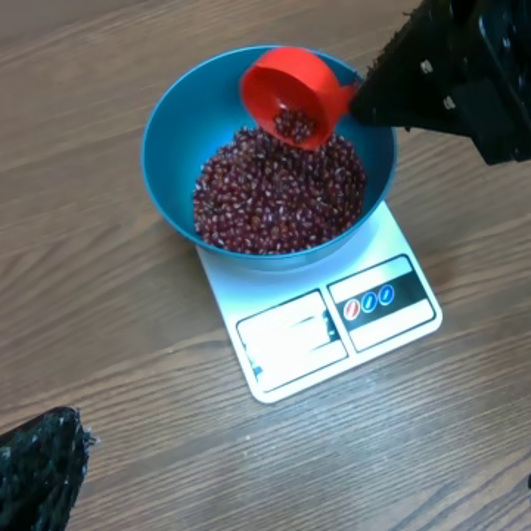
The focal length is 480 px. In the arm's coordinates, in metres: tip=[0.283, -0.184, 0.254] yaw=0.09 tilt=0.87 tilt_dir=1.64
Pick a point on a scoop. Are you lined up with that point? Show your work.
Scoop: at (289, 81)
Spot straight below the gripper: (308, 467)
Gap right in the image ≈ -0.015 m
Gap up in the image ≈ 0.203 m
Image right, in the arm's axes = (cos(yaw), sin(yaw)) = (cos(0.09), sin(0.09)) = (0.996, 0.090)
Image up, in the arm's axes = (-sin(yaw), cos(yaw)) = (-0.090, 0.996)
Move = gap right × image right + gap up × image up = -0.015 × (0.996, 0.090) + 0.203 × (-0.090, 0.996) = (-0.033, 0.201) m
New position = tip + move = (0.283, -0.184) + (-0.033, 0.201) = (0.250, 0.017) m
Length of the move = √((-0.033)² + 0.201²) = 0.204 m
Lined up (within 0.02 m)? 0.204 ≥ 0.02, so no
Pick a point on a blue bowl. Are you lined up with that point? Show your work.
Blue bowl: at (196, 118)
Spot straight below the gripper: (308, 467)
Gap right in the image ≈ -0.088 m
Gap up in the image ≈ 0.237 m
Image right, in the arm's axes = (cos(yaw), sin(yaw)) = (cos(0.09), sin(0.09)) = (0.996, 0.090)
Image up, in the arm's axes = (-sin(yaw), cos(yaw)) = (-0.090, 0.996)
Move = gap right × image right + gap up × image up = -0.088 × (0.996, 0.090) + 0.237 × (-0.090, 0.996) = (-0.109, 0.228) m
New position = tip + move = (0.283, -0.184) + (-0.109, 0.228) = (0.174, 0.044) m
Length of the move = √((-0.109)² + 0.228²) = 0.253 m
Lined up (within 0.02 m)? 0.253 ≥ 0.02, so no
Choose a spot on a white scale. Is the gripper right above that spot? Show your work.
White scale: at (322, 316)
Spot straight below the gripper: (308, 467)
Gap right in the image ≈ 0.008 m
Gap up in the image ≈ 0.104 m
Image right, in the arm's axes = (cos(yaw), sin(yaw)) = (cos(0.09), sin(0.09)) = (0.996, 0.090)
Image up, in the arm's axes = (-sin(yaw), cos(yaw)) = (-0.090, 0.996)
Move = gap right × image right + gap up × image up = 0.008 × (0.996, 0.090) + 0.104 × (-0.090, 0.996) = (-0.001, 0.104) m
New position = tip + move = (0.283, -0.184) + (-0.001, 0.104) = (0.282, -0.080) m
Length of the move = √((-0.001)² + 0.104²) = 0.104 m
Lined up (within 0.02 m)? 0.104 ≥ 0.02, so no
